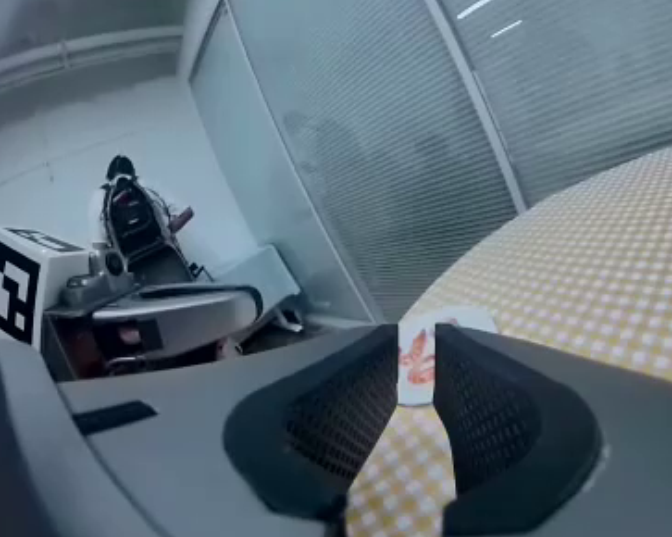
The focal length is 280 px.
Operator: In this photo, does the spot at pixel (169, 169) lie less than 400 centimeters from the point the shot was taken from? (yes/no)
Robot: yes
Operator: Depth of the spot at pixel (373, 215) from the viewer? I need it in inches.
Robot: roughly 50.1 inches
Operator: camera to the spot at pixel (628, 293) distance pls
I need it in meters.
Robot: roughly 0.192 meters
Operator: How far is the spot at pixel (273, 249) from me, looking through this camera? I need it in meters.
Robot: roughly 2.236 meters
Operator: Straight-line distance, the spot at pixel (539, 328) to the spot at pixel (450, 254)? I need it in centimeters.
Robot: roughly 87.5 centimeters
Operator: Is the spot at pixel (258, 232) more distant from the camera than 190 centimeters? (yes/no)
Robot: yes
